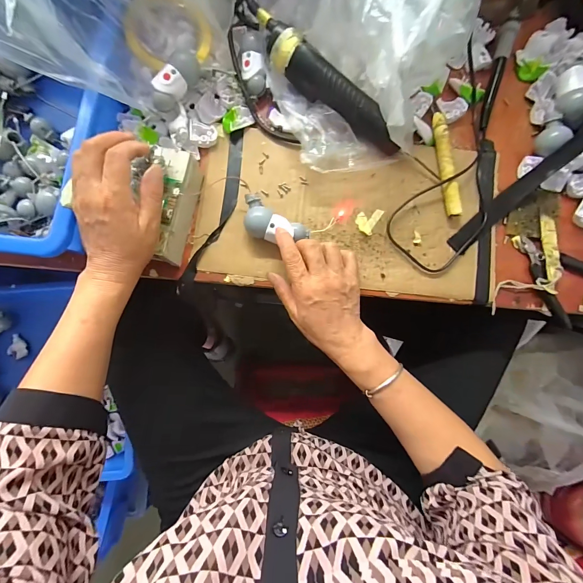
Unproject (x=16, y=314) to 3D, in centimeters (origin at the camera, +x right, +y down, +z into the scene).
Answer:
(-59.6, 4.9, 66.2)

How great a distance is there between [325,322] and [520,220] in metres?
0.28

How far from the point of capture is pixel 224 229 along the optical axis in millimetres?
375

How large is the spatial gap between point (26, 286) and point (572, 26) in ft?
3.27

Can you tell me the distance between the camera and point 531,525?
24.4 centimetres

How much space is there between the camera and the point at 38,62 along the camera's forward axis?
0.26 metres

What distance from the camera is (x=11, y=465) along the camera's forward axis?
0.24m

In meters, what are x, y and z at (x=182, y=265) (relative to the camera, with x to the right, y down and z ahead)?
(-0.133, -0.032, 0.375)

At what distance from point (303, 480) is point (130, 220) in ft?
0.96

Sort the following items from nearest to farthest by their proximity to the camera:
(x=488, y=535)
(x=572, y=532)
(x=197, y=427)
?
(x=488, y=535)
(x=197, y=427)
(x=572, y=532)

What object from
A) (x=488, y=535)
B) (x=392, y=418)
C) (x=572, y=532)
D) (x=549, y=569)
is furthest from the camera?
(x=572, y=532)

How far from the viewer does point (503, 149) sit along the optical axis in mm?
394

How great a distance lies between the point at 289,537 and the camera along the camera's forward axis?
0.705 ft

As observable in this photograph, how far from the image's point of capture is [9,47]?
0.24 meters

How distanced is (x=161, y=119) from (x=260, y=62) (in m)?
0.14

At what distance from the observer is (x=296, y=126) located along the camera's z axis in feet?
1.20

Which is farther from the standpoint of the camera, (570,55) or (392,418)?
(570,55)

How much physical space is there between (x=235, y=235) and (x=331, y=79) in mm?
210

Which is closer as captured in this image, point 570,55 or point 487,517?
point 487,517

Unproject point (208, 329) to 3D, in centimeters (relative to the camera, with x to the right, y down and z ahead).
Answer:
(-20.1, 9.2, 74.0)

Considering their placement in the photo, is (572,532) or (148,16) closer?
(148,16)

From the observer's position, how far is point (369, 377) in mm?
331

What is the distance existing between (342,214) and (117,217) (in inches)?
9.59
